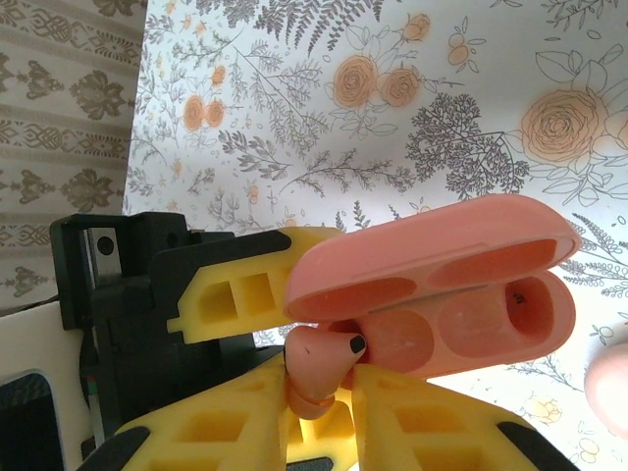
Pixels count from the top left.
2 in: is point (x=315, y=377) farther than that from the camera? Yes
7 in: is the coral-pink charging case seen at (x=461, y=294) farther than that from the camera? No
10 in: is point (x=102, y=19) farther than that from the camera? Yes
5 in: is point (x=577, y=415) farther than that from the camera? Yes
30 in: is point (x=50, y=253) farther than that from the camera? No
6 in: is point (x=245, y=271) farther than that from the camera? No
